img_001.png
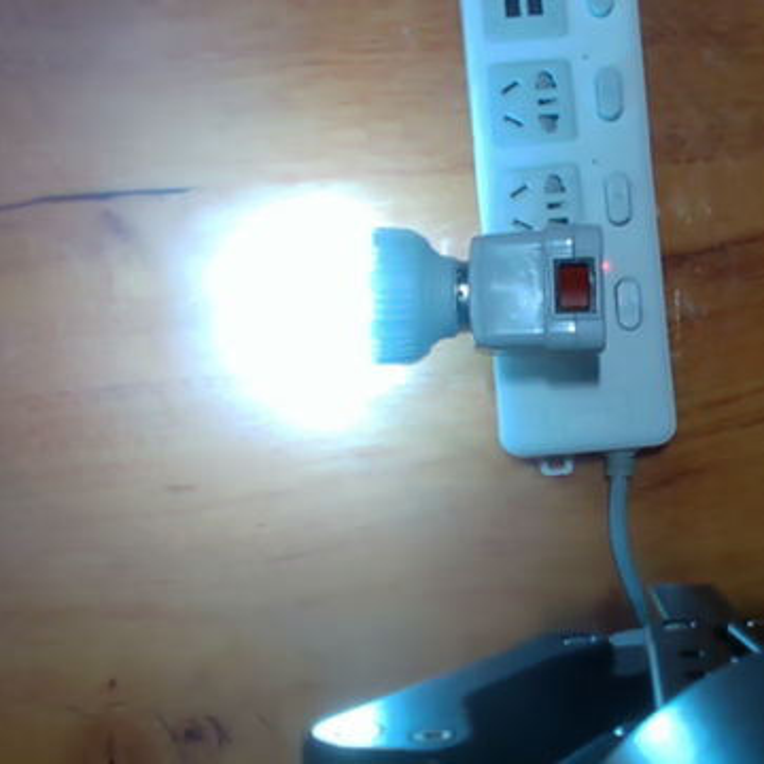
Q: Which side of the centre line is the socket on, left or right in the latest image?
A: right
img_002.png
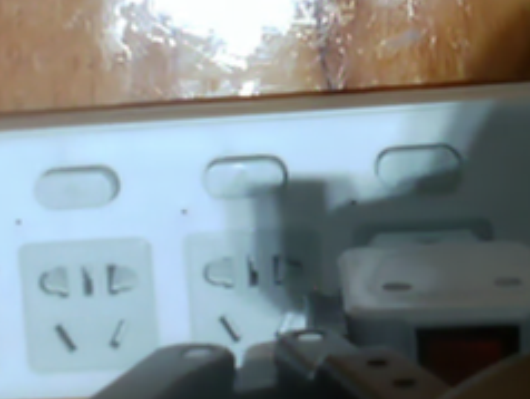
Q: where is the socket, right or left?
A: left
